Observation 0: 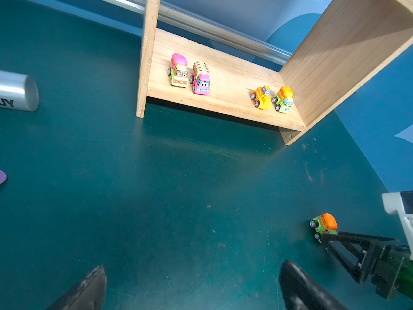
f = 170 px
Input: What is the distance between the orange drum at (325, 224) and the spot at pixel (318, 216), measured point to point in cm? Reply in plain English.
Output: Around 2.4 centimeters, point to point.
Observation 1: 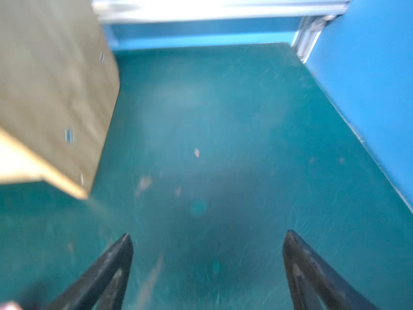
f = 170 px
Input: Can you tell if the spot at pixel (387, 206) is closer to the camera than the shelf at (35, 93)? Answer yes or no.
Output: No
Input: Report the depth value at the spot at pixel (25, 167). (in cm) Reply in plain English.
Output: Its depth is about 13.9 centimeters.
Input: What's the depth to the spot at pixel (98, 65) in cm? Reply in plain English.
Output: Depth: 22.4 centimeters.
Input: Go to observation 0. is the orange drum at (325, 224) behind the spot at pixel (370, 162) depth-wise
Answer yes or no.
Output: No
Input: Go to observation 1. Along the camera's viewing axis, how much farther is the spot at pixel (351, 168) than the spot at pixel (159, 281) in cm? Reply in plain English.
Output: 6.1 centimeters more distance.
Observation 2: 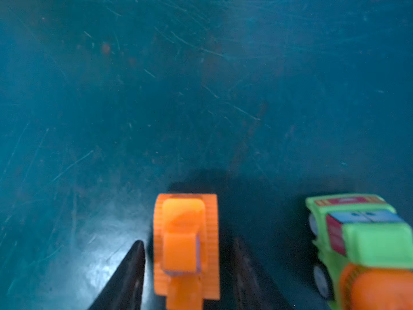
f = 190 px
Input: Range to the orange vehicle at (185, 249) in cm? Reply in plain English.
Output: That's 7.1 centimeters.
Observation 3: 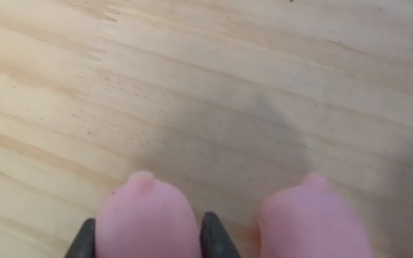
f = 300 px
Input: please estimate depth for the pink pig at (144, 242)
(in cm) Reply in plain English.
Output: The depth is 8.6 centimeters.
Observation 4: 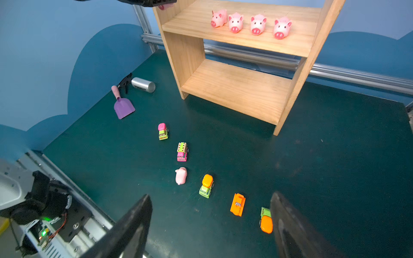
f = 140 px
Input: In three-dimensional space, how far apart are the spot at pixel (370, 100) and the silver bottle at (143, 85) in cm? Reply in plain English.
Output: roughly 88.2 centimeters
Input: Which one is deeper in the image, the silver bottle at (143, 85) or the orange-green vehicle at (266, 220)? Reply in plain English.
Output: The silver bottle sits farther back.
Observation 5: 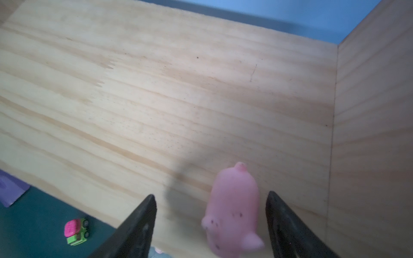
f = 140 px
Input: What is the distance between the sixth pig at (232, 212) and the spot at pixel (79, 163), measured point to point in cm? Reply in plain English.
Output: Roughly 12.1 centimeters in a straight line.
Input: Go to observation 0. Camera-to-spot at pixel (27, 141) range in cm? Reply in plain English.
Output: Approximately 22.3 centimeters.
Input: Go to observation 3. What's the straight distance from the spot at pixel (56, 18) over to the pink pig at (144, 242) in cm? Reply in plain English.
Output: Close to 9.6 centimeters.
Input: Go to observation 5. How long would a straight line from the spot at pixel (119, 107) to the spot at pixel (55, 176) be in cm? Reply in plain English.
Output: It's about 6.8 centimeters.
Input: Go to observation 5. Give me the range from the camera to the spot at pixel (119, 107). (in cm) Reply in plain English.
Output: It's 12.8 centimeters away.
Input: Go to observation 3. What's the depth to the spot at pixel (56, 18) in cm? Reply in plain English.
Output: 12.3 centimeters.
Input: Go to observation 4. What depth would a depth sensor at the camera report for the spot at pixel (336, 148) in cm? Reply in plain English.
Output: Estimated at 43.9 centimeters.
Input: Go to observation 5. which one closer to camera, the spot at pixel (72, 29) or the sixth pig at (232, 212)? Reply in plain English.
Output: That would be the sixth pig at (232, 212).
